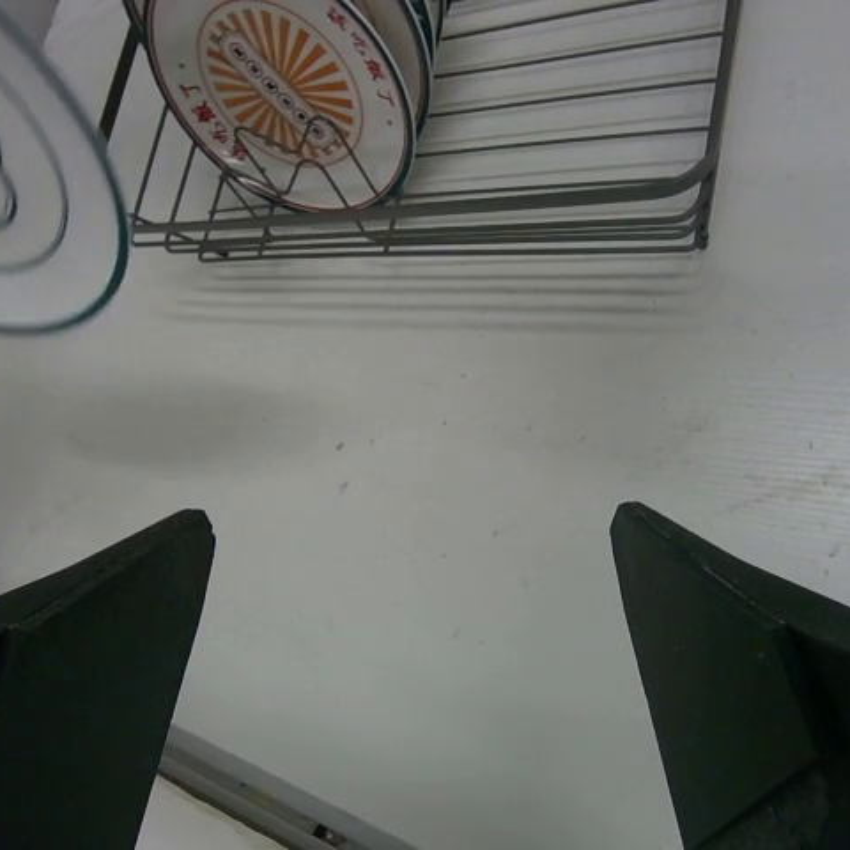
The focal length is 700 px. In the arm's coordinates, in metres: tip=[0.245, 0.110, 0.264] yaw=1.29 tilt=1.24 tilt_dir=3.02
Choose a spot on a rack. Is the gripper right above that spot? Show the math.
Rack: at (631, 75)
Going straight down, the gripper lands at: (636, 605)
Error right in the picture ≈ 0.034 m
Error up in the picture ≈ 0.315 m
Picture right, in the arm's axes = (cos(yaw), sin(yaw)) = (cos(1.29), sin(1.29)) = (0.277, 0.961)
Picture up, in the arm's axes = (-sin(yaw), cos(yaw)) = (-0.961, 0.277)
Move = error right · picture right + error up · picture up = 0.034 · (0.277, 0.961) + 0.315 · (-0.961, 0.277) = (-0.293, 0.120) m
Target = tip + move = (0.245, 0.110) + (-0.293, 0.120) = (-0.048, 0.230) m
Length of the move = √((-0.293)² + 0.120²) = 0.317 m
Lined up (within 0.02 m)? 0.317 ≥ 0.02, so no
